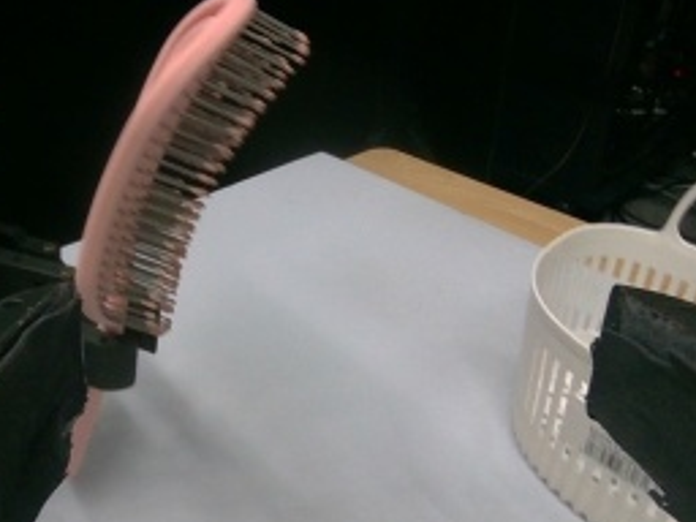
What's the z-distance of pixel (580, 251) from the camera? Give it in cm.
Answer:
33.5 centimeters
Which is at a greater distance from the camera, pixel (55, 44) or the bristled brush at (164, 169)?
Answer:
Pixel (55, 44)
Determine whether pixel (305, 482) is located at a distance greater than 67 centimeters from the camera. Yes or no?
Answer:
No
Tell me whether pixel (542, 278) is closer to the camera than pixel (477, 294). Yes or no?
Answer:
Yes
